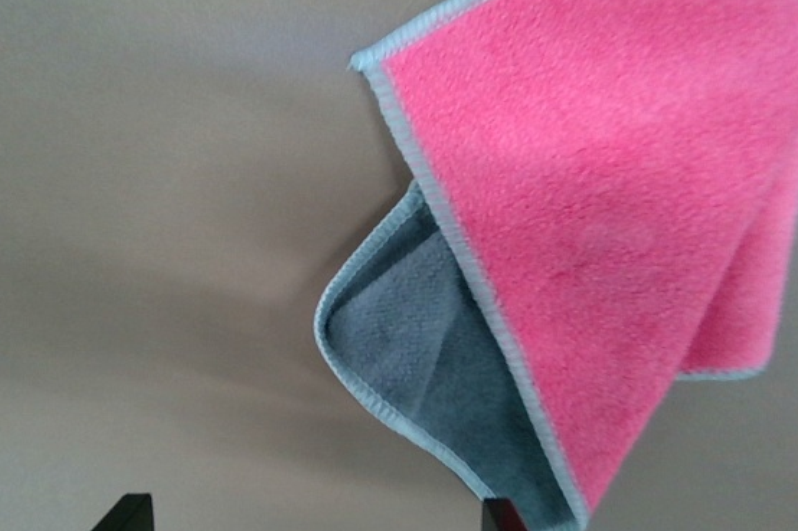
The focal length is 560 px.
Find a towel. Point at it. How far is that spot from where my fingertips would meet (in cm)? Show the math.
Where the fingertips would meet: at (322, 510), depth ≈ 16.4 cm
Towel: at (601, 118), depth ≈ 17.0 cm
Forward = object depth − fingertip depth = 17.0 − 16.4 = 0.6 cm
Right of the fingertips ≈ 8.5 cm
Down from the fingertips ≈ -11.8 cm
Distance = √(forward² + right² + down²) = √(0.6² + 8.5² + (-11.8)²) = 14.6 cm
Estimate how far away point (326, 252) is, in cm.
19.6
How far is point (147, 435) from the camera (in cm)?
22.5
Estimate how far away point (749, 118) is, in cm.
16.5
